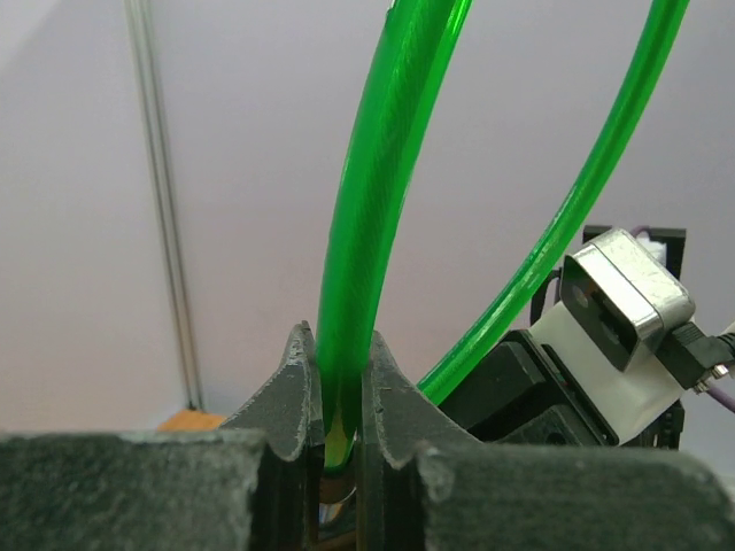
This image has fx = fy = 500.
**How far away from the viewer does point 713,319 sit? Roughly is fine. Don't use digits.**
Six hundred ninety-nine millimetres.

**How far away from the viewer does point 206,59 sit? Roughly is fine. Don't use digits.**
Eight hundred sixty-seven millimetres.

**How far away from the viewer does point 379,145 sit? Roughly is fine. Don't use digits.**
Eighty-seven millimetres.

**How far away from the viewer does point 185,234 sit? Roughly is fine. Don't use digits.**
Nine hundred eighty-three millimetres.

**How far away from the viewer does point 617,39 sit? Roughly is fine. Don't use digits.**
Six hundred fifty-three millimetres.

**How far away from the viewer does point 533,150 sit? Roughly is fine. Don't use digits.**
Seven hundred twenty-four millimetres.

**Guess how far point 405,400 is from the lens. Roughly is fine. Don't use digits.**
Ninety-two millimetres.

